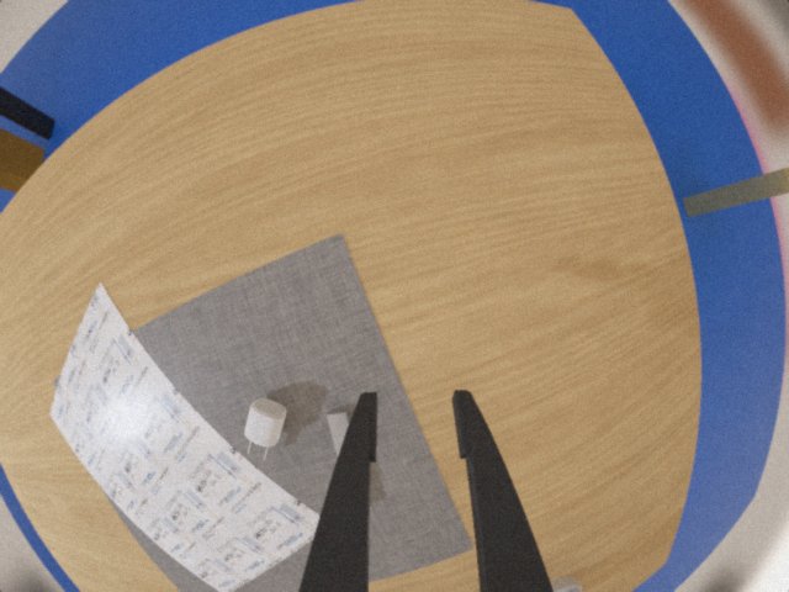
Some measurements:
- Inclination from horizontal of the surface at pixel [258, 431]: 1°
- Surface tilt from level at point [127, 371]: 0°
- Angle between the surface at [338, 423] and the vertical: 90°
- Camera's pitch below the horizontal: 85°
